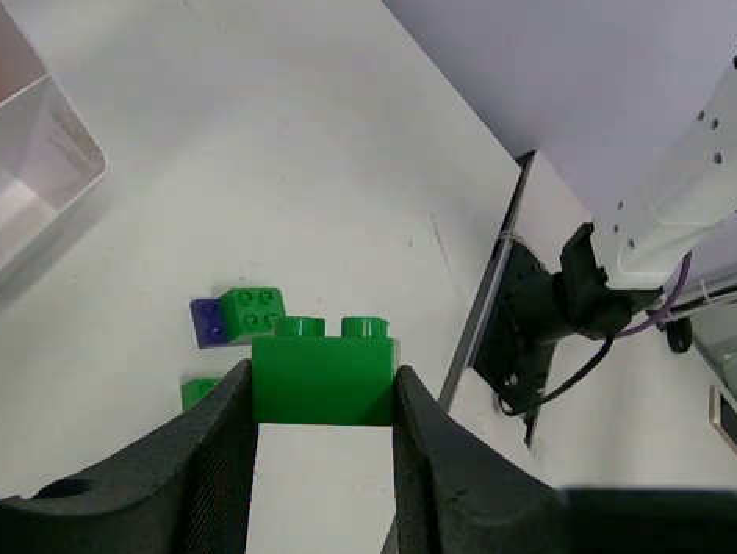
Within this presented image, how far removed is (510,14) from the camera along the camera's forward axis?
2.375ft

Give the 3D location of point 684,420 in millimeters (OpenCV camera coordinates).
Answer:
(432, 196, 838)

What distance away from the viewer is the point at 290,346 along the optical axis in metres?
0.133

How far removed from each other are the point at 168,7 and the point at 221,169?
0.146m

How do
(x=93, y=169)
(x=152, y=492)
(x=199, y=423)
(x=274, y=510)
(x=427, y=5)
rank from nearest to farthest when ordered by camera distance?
(x=152, y=492)
(x=199, y=423)
(x=93, y=169)
(x=274, y=510)
(x=427, y=5)

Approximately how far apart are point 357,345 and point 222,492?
45mm

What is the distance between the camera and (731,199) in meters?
0.407

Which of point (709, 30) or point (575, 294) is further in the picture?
point (709, 30)

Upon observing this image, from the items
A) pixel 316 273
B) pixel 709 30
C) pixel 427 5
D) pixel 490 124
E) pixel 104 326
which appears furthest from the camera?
pixel 490 124

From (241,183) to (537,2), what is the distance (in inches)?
17.46

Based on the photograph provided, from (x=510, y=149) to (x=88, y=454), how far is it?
26.55 inches

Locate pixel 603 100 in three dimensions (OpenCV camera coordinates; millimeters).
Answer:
(283, -212, 753)

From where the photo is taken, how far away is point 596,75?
0.736 metres

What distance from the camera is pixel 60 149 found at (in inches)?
12.60

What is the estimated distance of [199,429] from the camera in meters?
0.098

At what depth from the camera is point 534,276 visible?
2.216ft

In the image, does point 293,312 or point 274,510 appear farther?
point 293,312

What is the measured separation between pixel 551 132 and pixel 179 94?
51.1 centimetres

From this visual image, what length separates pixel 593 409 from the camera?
695 millimetres

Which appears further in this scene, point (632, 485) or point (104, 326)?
point (632, 485)

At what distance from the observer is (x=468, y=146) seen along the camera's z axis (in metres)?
0.724

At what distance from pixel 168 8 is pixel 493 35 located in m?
0.409

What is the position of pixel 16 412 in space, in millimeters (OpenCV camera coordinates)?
(-181, 69, 304)
